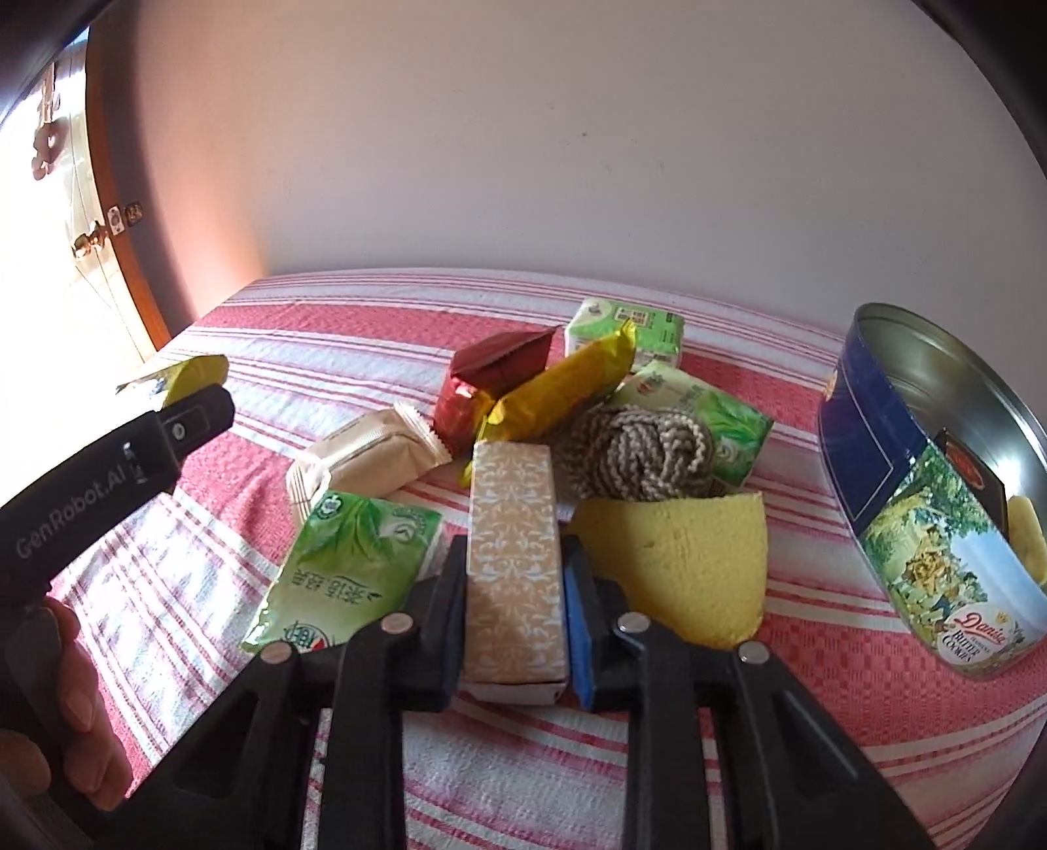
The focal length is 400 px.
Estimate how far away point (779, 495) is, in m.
0.158
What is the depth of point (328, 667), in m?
0.069
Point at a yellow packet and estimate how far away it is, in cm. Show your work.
Pixel: (590, 373)
Opposite edges: (547, 369), (574, 412)
Size in pixels = sqrt((574 - 547)**2 + (412 - 369)**2) = 51 px
True size ~ 1.9 cm
Distance from the camera = focal length * true size / size in pixels = 400 * 1.9 / 51 = 14.9 cm
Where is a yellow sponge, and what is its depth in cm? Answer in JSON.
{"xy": [688, 561], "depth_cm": 11.5}
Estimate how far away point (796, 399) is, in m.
0.211
